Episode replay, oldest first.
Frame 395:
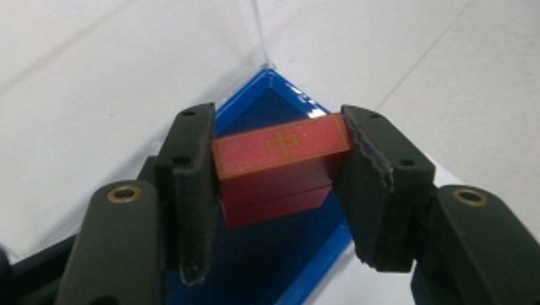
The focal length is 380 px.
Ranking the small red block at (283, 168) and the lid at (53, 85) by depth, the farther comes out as the lid.
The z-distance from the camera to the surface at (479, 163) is 20 cm.
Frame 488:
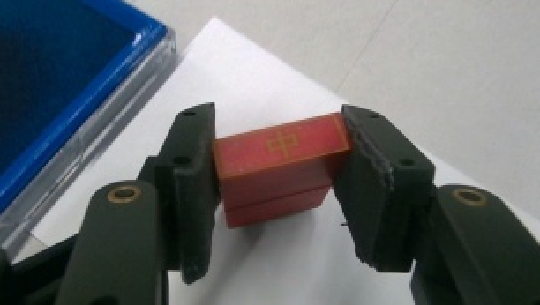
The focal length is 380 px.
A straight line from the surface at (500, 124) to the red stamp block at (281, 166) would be 12 cm long.
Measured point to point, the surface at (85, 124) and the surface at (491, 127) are 15 cm apart.
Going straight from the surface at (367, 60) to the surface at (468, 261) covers 12 cm.
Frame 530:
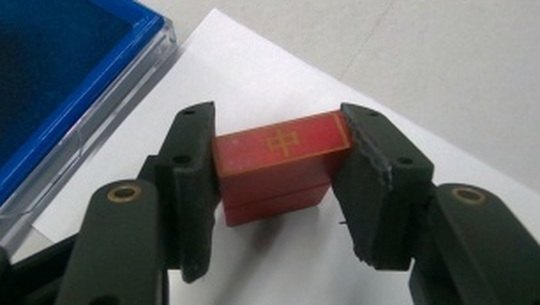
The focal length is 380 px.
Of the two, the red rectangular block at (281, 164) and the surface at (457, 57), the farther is the surface at (457, 57).
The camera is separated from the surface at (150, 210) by 7 cm.
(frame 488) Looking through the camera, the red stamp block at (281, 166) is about 8 cm away.
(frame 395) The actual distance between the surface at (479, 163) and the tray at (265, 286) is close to 13 cm.
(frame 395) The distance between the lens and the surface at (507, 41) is 24 cm.
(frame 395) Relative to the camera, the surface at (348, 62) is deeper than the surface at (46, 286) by 16 cm.
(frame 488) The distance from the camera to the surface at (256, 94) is 15 cm.
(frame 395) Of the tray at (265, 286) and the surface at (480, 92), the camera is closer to the tray at (265, 286).
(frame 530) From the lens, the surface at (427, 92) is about 15 cm away.
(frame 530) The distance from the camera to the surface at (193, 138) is 8 cm.
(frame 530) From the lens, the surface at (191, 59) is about 15 cm away.
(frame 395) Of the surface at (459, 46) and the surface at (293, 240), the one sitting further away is the surface at (459, 46).
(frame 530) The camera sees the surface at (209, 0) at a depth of 16 cm.
